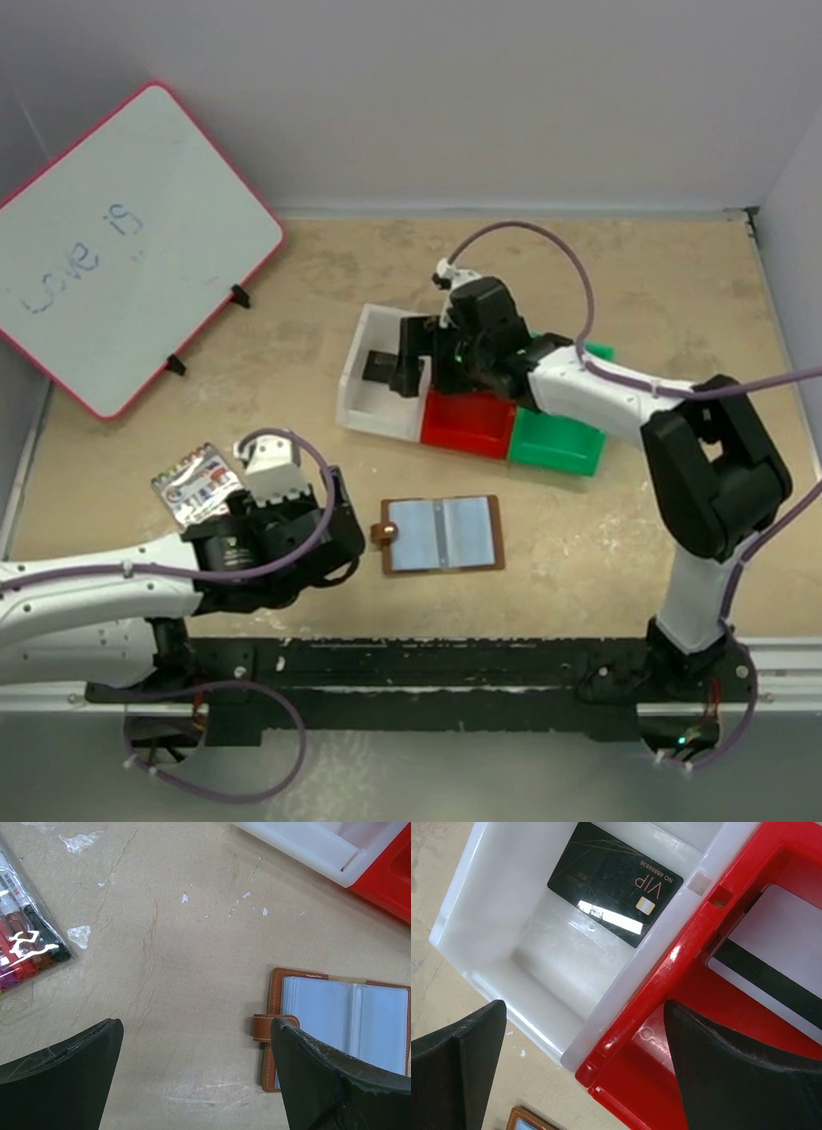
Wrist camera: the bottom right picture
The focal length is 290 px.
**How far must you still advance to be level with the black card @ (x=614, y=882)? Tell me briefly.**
93 mm from the fingertips.

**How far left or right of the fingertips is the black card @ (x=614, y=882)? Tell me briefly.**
Roughly 21 mm to the right.

